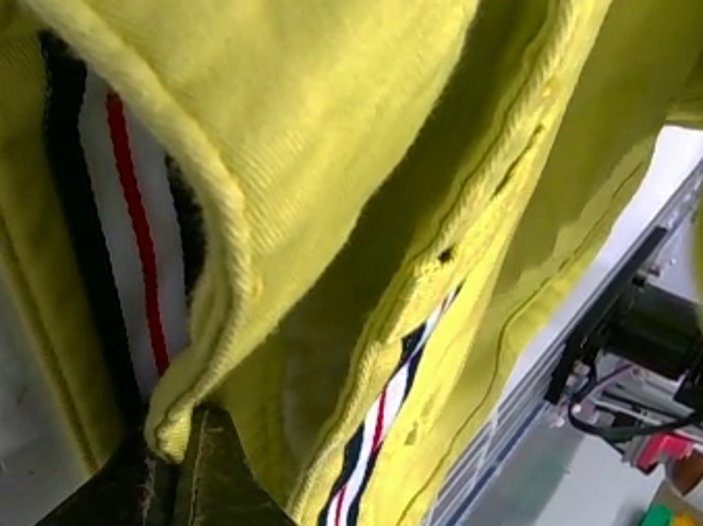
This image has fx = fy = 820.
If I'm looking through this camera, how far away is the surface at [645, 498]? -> 316.8 cm
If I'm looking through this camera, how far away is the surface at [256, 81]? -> 6.5 cm
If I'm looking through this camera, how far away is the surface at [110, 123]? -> 9.0 cm
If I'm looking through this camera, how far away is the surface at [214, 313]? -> 7.8 cm
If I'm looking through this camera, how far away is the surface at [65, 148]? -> 8.8 cm
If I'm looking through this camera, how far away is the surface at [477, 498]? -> 54.7 cm
